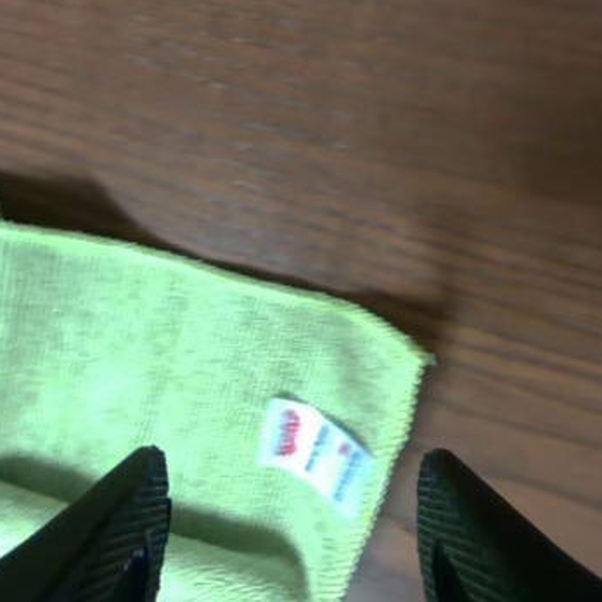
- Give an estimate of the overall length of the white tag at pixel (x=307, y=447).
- About 1.4 inches.
